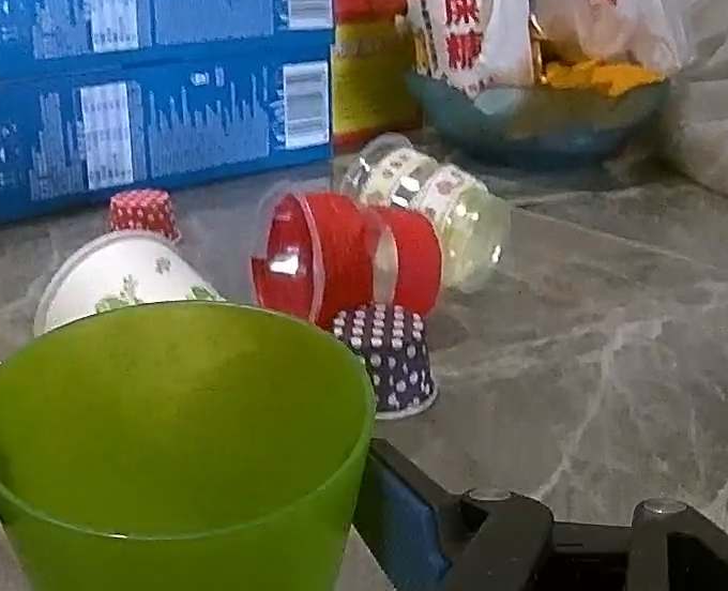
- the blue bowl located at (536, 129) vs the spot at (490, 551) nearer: The spot at (490, 551)
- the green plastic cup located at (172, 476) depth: 17.1 centimeters
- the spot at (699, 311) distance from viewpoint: 40.7 centimeters
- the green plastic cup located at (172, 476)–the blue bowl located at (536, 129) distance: 51.8 centimeters
